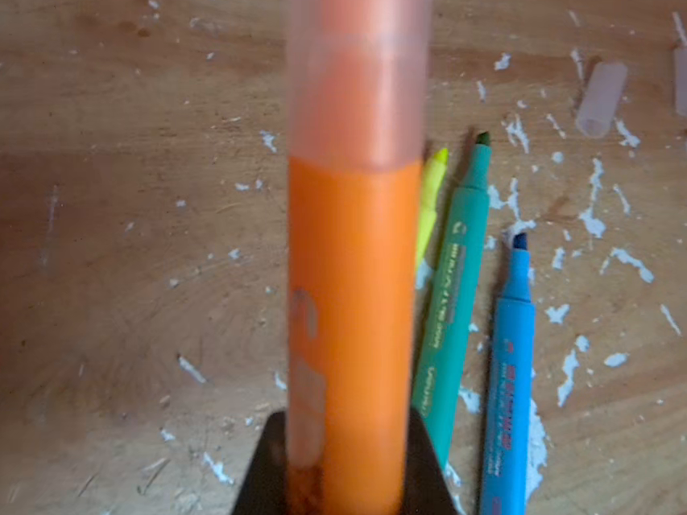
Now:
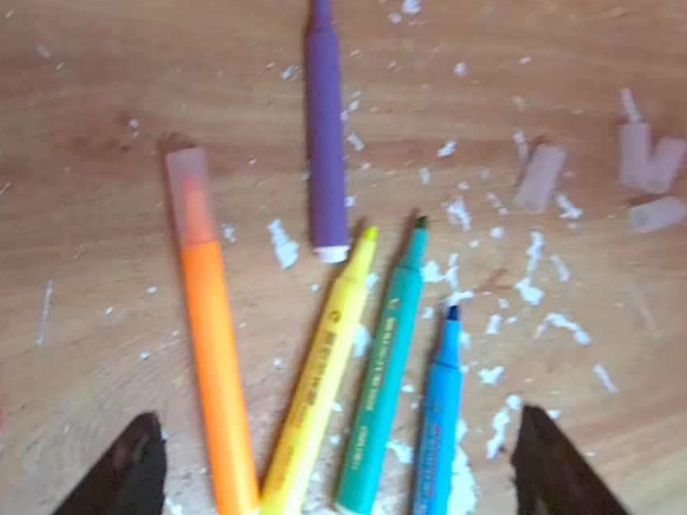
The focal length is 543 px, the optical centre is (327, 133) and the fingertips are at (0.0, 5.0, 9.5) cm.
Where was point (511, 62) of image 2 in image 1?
out of view
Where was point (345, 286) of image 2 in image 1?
[419, 210]
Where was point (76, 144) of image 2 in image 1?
[84, 23]
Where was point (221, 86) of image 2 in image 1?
out of view
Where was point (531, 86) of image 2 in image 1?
[585, 1]
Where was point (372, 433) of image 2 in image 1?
[441, 375]
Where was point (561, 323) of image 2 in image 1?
[625, 258]
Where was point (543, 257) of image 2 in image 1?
[604, 187]
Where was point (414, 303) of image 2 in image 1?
[480, 229]
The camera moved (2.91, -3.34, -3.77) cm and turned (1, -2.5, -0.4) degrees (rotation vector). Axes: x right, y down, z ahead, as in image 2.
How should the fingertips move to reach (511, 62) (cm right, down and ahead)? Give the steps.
Match in image 1: out of view, so can't triangulate
Depth by eye ≈ 31.6 cm
Right of the camera ≈ 10.7 cm
Down from the camera ≈ -3.9 cm
From the fingertips = (right, down, depth) − fingertips = (10.7, -3.9, 31.6) − (0.0, 5.0, 9.5) = (10.7, -8.9, 22.1) cm
Between the fingers? no
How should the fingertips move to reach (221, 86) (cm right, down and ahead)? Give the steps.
Match in image 1: out of view, so can't triangulate
Depth by eye ≈ 23.9 cm
Right of the camera ≈ -4.7 cm
Down from the camera ≈ -1.9 cm
From the fingertips = (right, down, depth) − fingertips = (-4.7, -1.9, 23.9) − (0.0, 5.0, 9.5) = (-4.7, -6.9, 14.4) cm
Between the fingers? no
